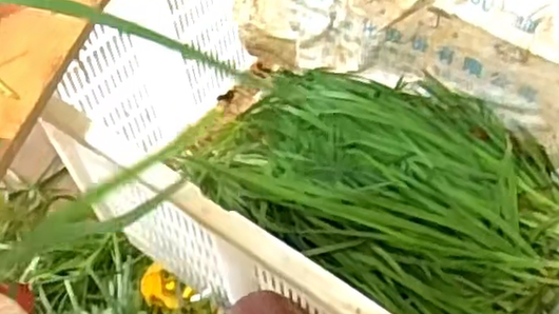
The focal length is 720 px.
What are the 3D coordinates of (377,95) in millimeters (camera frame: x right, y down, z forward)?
(142, -90, 1046)

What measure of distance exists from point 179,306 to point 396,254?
1.031 ft

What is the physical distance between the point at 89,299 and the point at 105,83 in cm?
38.0

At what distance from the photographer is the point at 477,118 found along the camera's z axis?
3.181 feet

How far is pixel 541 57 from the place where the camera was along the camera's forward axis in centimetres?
81.4

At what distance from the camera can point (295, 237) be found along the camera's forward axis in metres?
0.884

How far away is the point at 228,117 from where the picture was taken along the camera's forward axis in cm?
114.0

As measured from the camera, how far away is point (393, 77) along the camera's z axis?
1021 millimetres

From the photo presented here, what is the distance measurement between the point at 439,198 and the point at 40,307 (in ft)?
2.092

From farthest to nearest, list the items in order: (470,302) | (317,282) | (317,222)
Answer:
(317,222), (470,302), (317,282)

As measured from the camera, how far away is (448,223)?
893mm

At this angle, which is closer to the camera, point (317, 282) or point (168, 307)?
point (317, 282)

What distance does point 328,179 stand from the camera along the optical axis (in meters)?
0.939

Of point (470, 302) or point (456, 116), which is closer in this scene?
point (470, 302)

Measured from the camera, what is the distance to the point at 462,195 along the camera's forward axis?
0.912 m

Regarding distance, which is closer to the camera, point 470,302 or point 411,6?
point 470,302

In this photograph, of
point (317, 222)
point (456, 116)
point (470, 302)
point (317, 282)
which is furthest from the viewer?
point (456, 116)

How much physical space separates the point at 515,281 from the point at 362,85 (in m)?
0.376

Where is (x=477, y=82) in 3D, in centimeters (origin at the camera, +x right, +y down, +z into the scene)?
(25.9, -9.7, 94.0)

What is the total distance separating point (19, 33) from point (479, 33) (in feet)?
1.691

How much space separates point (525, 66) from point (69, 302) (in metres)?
0.761

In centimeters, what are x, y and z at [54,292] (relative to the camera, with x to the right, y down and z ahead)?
(-35.4, 21.3, 114.8)

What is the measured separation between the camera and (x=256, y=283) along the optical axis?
755mm
